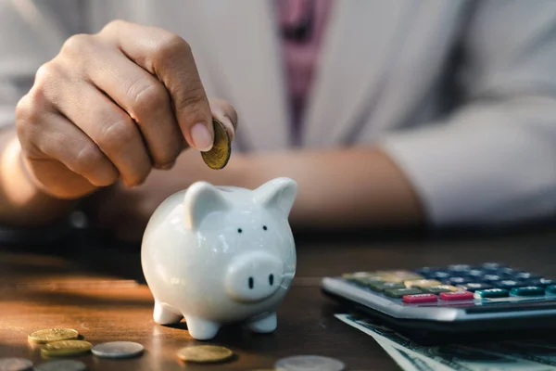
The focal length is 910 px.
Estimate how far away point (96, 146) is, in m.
0.49
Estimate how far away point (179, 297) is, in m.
0.43
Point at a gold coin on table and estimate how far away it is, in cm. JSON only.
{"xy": [205, 353], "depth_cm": 39.7}
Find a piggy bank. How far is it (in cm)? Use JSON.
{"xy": [221, 256], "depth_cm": 42.2}
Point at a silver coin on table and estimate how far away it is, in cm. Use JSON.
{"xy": [118, 350], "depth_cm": 40.0}
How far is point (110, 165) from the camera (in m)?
0.50
